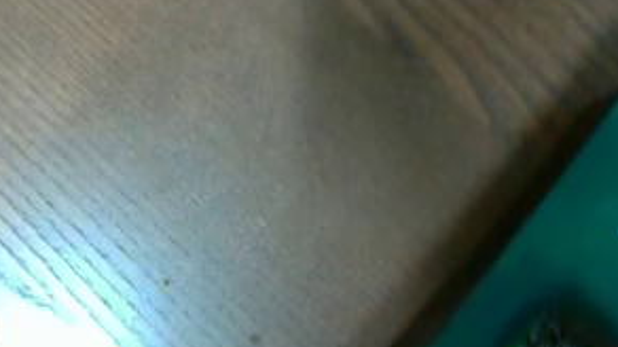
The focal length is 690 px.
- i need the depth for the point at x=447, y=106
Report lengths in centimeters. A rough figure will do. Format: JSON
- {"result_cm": 31}
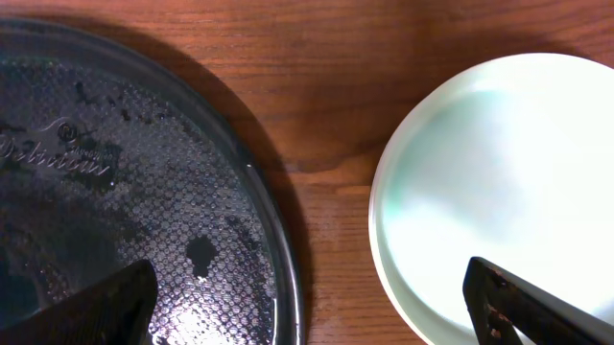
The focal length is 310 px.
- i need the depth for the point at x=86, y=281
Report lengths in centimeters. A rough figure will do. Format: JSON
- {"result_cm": 20}
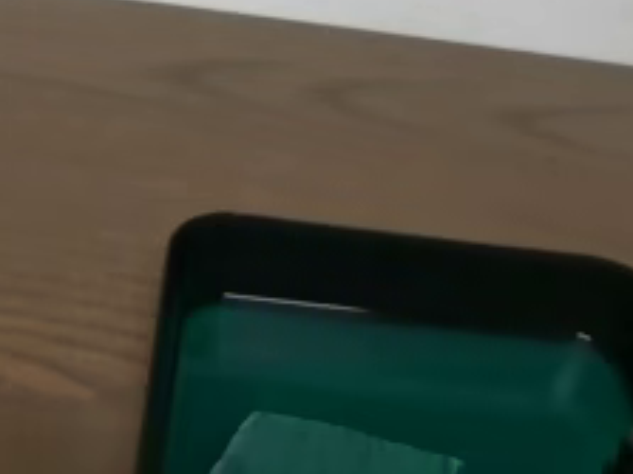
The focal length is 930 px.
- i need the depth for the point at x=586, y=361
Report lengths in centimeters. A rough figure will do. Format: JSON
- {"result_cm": 37}
